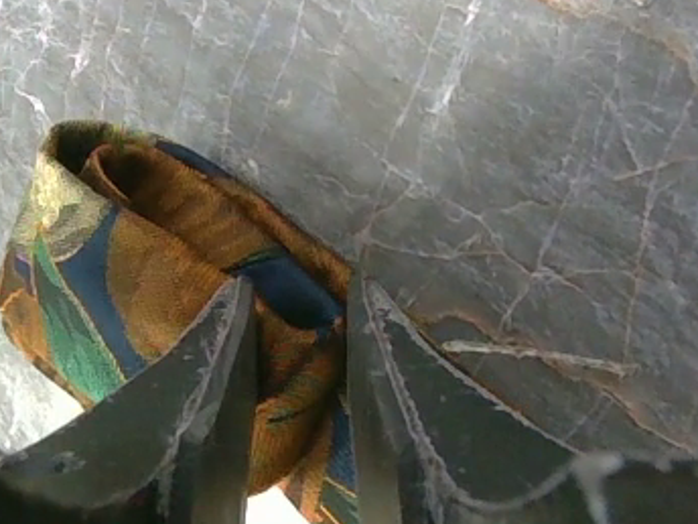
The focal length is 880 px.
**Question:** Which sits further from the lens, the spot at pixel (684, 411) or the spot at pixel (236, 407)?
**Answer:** the spot at pixel (684, 411)

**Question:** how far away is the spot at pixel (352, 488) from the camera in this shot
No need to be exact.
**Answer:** 6 in

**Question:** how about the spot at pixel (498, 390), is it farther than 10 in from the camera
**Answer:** no

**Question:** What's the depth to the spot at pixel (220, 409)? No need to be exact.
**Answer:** 4 in

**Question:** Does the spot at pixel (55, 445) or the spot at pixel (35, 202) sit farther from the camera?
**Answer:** the spot at pixel (35, 202)

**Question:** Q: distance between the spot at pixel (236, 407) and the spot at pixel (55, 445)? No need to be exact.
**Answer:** 1 in

